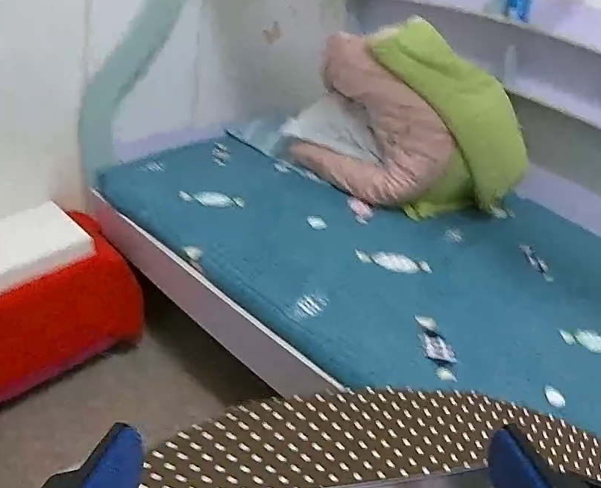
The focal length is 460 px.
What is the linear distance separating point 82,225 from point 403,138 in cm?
93.7

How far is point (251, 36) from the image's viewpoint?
4.961 ft

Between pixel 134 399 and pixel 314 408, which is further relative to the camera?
pixel 134 399

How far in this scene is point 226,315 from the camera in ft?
3.044

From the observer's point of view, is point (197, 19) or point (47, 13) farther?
point (197, 19)

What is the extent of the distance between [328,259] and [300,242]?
3.55 inches

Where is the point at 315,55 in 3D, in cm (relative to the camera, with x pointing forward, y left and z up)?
(177.2, -5.7, 77.8)

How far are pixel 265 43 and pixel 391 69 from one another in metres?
0.576

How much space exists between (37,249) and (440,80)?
116.1 cm

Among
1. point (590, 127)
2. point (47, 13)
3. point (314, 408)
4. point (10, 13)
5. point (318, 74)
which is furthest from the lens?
point (318, 74)

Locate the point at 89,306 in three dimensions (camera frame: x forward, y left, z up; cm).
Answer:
(107.8, 54.3, -14.7)

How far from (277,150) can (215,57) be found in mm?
391

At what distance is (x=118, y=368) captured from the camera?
120.1 cm

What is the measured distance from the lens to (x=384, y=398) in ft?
1.093

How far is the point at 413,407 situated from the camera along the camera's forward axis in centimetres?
32.7

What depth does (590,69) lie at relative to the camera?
121.3 centimetres

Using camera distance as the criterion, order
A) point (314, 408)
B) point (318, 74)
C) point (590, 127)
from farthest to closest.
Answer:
point (318, 74) > point (590, 127) > point (314, 408)

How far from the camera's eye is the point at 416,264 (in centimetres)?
105.4

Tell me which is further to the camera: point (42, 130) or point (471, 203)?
point (471, 203)

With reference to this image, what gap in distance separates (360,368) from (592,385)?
481 millimetres

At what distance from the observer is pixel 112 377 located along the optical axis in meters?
1.167

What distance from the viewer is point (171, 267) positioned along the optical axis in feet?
3.409

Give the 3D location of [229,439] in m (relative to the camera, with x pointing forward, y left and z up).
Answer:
(0.285, 0.049, -0.130)
